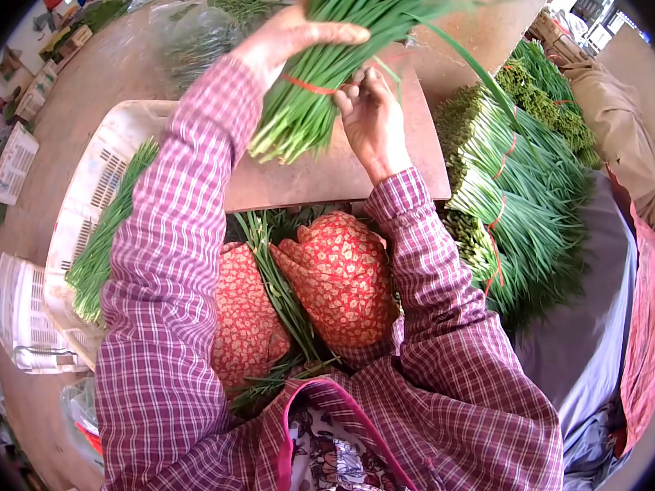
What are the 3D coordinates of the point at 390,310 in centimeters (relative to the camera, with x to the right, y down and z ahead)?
(10.0, 10.2, 38.2)

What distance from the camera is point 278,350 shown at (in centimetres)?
39.3

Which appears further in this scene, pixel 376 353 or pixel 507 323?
pixel 507 323

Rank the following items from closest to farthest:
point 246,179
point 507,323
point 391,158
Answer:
point 391,158, point 246,179, point 507,323

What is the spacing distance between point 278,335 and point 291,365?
0.06 metres

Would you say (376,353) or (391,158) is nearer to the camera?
(391,158)

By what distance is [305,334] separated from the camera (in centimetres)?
41.7

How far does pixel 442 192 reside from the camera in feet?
1.28

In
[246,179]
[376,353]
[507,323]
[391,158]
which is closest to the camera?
[391,158]

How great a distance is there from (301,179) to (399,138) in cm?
19.7

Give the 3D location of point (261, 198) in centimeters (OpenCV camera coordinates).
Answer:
(-10.8, -7.8, 40.1)

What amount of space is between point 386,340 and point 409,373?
9.4 cm

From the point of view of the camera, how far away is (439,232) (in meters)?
0.27

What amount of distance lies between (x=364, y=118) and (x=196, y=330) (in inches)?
11.49

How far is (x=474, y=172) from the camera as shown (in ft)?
1.27

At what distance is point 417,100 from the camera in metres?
0.42

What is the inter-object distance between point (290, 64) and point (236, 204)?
0.837 ft

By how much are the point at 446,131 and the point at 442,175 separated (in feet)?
1.10

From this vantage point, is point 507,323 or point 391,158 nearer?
point 391,158

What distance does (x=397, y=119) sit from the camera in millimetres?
239

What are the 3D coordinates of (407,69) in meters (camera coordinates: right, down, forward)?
(0.177, -0.394, 0.442)

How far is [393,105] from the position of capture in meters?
0.23

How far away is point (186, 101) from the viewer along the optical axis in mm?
157
